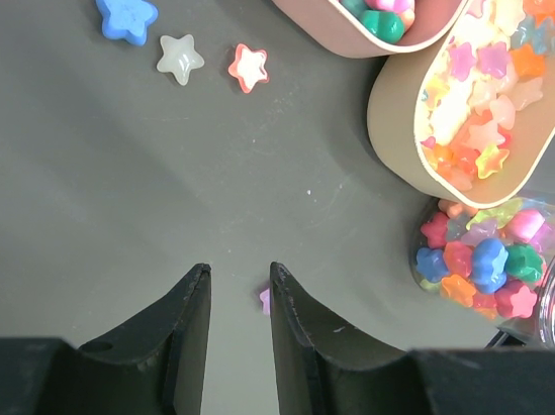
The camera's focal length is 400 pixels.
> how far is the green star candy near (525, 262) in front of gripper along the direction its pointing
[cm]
The green star candy near (525, 262) is 4.7 centimeters ahead.
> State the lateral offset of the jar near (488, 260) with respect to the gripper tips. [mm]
It's 139 millimeters to the right.
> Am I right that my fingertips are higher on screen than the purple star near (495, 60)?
No.
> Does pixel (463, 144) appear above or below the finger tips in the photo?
Pixel (463, 144) appears above the finger tips in the photo.
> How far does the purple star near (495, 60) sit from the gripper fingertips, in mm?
212 millimeters away.
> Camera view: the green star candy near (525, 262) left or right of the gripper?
Right!
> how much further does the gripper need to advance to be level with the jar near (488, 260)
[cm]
That'd be 4.5 centimeters.
